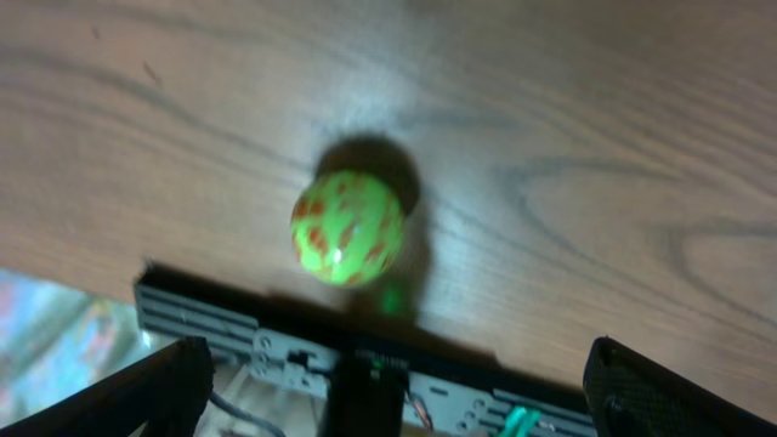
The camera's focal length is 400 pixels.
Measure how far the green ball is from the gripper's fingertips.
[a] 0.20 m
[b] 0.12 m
b
